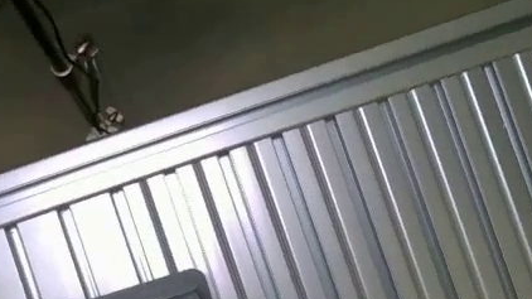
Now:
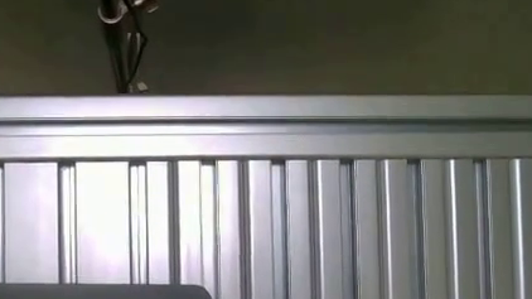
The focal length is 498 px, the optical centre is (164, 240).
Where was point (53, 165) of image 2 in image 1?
[53, 213]
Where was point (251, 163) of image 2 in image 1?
[202, 162]
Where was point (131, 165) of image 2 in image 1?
[112, 193]
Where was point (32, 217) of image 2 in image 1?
[50, 257]
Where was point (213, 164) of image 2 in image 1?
[174, 172]
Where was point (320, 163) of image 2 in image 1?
[257, 144]
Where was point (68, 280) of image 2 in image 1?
[93, 295]
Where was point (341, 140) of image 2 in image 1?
[266, 121]
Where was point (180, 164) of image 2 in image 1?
[149, 180]
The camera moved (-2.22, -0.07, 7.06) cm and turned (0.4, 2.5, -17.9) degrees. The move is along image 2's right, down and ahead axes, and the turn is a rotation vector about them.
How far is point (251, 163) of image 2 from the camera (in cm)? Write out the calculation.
Match in image 1: (202, 162)
Lens distortion: small
Corrected for the turn = (202, 162) rotated by (-0.4, -2.5, 17.9) degrees = (202, 178)
Parallax in x = 202 - 251 = -49 px
Pixels from centre = 202 - 164 = 38 px
Depth = (focal length × move right - pixels from centre × move ahead) / parallax = (498 × (-2.22) - 38 × 7.06) / (-49) = (-1105.56 - 268.28) / (-49) = -1373.84 / (-49) = 28.0 cm
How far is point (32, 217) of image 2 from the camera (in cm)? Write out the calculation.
Match in image 1: (50, 257)
Lens distortion: small
Corrected for the turn = (50, 257) rotated by (-0.4, -2.5, 17.9) degrees = (27, 221)
Parallax in x = 27 - 32 = -5 px, too small to triangulate
Depth by eye ≈ 27.3 cm
